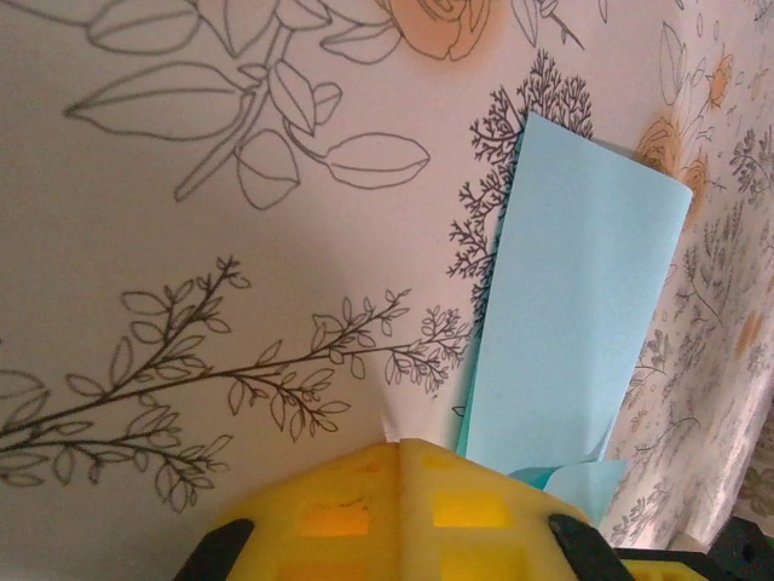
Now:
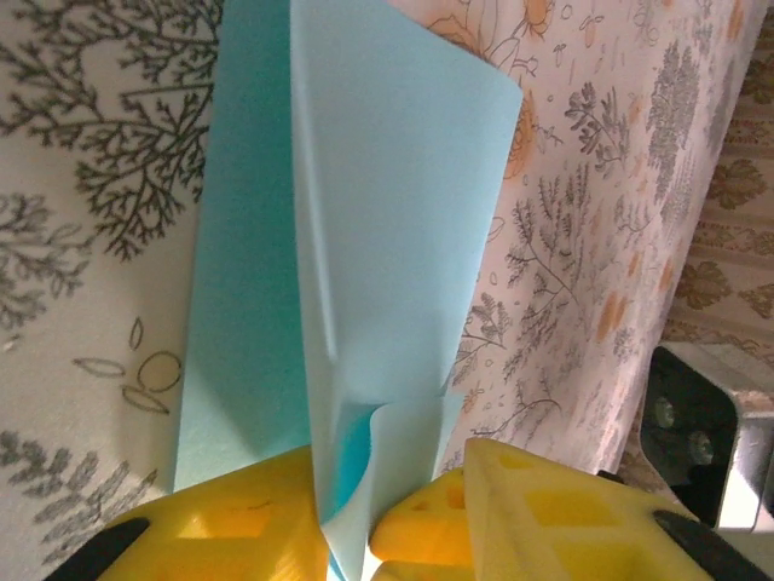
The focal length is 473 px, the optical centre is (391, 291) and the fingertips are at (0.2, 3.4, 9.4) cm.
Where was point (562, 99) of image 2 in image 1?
[729, 152]
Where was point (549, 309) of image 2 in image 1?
[700, 335]
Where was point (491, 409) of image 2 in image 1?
[650, 428]
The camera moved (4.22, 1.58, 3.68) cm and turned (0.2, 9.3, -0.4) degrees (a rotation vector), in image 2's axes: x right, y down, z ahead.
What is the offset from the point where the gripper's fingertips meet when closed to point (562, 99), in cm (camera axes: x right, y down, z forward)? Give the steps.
In image 1: (729, 152)
Lens distortion: small
With the camera's turn undone = (729, 152) rotated by (-0.2, -9.3, 0.4) degrees = (625, 169)
Parallax in y = 169 − 99 = 70 px
Pixels from centre = 169 − 291 = -122 px
Depth = (focal length × move down − pixels from centre × move ahead) / parallax = (473 × 1.58 − (-122) × 3.68) / 70 = (747.34 − (-448.96)) / 70 = 1196.3 / 70 = 17.1 cm
Right of the camera = (x − centre x) × depth / focal length = (562 − 391) × 17.1 / 473 = 6.2 cm
Down from the camera = (y − centre y) × depth / focal length = (99 − 291) × 17.1 / 473 = -6.9 cm
Offset = (right, down, depth) − fingertips = (6.2, -6.9, 17.1) − (0.2, 3.4, 9.4) = (6.0, -10.3, 7.7) cm
Between the fingers? no
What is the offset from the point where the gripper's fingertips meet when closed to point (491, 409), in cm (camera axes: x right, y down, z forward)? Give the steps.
In image 1: (650, 428)
Lens distortion: small
With the camera's turn undone = (650, 428) rotated by (-0.2, -9.3, 0.4) degrees = (557, 422)
Parallax in x = 557 − 491 = 66 px
Pixels from centre = 557 − 391 = 166 px
Depth = (focal length × move right − pixels from centre × move ahead) / parallax = (473 × 4.22 − 166 × 3.68) / 66 = (1996.06 − 610.88) / 66 = 1385.18 / 66 = 21.0 cm
Right of the camera = (x − centre x) × depth / focal length = (491 − 391) × 21.0 / 473 = 4.4 cm
Down from the camera = (y − centre y) × depth / focal length = (409 − 291) × 21.0 / 473 = 5.2 cm
Offset = (right, down, depth) − fingertips = (4.4, 5.2, 21.0) − (0.2, 3.4, 9.4) = (4.2, 1.8, 11.6) cm
Between the fingers? no
